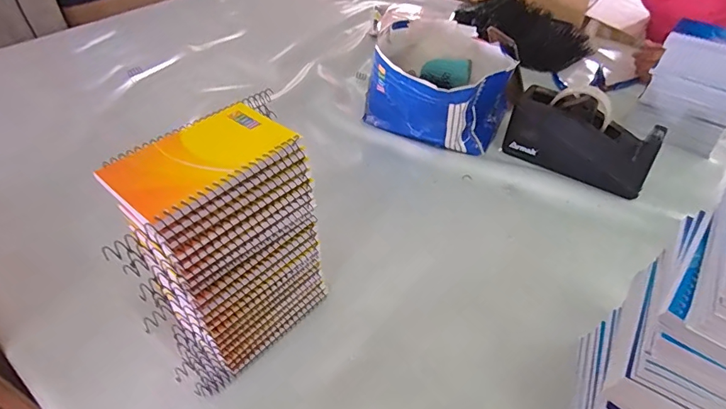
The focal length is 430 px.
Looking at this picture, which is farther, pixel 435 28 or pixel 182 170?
pixel 435 28

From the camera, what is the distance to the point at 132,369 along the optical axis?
0.41 meters

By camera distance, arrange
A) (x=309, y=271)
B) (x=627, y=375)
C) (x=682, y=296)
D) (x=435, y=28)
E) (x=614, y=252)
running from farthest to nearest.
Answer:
(x=435, y=28)
(x=614, y=252)
(x=309, y=271)
(x=627, y=375)
(x=682, y=296)

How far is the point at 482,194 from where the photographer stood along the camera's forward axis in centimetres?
60.3

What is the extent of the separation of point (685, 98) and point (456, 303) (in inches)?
19.41

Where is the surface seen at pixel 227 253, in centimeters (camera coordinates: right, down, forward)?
(-10.8, 3.9, 34.1)

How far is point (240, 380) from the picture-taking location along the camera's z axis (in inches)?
16.29

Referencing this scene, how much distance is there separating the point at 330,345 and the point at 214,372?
0.12m

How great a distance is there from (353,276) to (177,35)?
81.1 cm

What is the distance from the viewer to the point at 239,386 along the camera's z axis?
411mm

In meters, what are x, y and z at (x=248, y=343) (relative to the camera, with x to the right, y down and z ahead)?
(-0.110, 0.134, 0.415)

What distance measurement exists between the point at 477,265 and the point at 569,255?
0.378ft

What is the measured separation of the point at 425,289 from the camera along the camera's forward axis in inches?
19.49

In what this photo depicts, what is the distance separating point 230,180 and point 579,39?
34.28 inches

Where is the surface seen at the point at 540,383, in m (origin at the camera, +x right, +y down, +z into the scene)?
(0.176, 0.177, 0.426)

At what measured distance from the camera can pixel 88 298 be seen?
1.519 feet

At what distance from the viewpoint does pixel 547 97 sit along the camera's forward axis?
642 mm

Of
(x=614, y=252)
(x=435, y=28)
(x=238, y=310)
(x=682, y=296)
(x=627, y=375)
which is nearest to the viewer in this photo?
(x=682, y=296)

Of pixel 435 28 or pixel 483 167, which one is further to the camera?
pixel 435 28

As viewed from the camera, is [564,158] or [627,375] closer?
[627,375]

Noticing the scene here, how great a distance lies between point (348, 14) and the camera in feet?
3.43

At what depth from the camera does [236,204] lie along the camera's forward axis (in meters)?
0.33

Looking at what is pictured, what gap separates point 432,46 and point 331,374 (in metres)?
0.58
